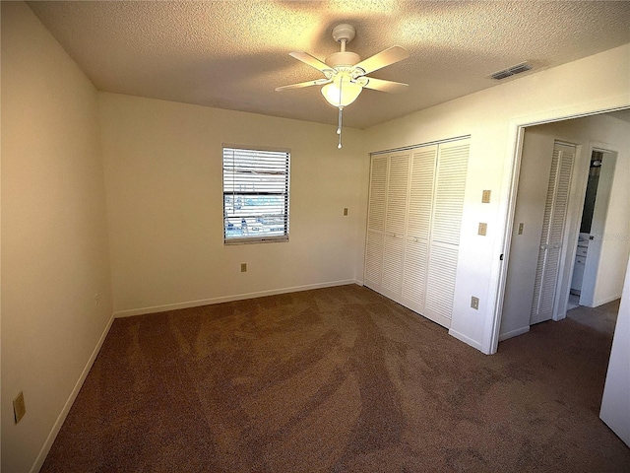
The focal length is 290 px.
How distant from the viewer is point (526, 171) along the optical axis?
2676 millimetres

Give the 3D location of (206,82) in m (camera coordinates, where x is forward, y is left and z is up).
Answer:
(2.54, 0.96, 1.36)

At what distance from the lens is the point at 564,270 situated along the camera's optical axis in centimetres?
339

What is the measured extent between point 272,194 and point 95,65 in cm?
209

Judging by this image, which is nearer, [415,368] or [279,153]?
[415,368]

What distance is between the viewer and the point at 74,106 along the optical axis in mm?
2176

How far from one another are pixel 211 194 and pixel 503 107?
10.1 feet

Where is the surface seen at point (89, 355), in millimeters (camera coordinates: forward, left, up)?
(2295, 1800, -945)

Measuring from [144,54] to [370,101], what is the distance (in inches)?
79.1

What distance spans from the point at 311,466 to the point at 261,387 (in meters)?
0.72

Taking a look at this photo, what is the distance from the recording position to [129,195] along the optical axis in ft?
10.1

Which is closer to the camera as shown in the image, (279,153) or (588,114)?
(588,114)

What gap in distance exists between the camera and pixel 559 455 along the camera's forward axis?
1642 millimetres

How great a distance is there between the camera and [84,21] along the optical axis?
164 cm

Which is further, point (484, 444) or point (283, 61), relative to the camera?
point (283, 61)

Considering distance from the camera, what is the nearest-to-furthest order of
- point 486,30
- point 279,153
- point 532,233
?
point 486,30 → point 532,233 → point 279,153

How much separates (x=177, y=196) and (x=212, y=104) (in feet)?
3.61

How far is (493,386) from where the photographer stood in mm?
2213

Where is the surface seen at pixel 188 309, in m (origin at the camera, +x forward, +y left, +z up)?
(3.46, 1.52, -0.88)

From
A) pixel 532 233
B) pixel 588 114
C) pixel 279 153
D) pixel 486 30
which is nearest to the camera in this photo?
pixel 486 30

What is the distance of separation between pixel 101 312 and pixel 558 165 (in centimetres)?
473

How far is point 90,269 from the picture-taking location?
7.95ft

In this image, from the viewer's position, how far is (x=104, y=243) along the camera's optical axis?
2914 mm
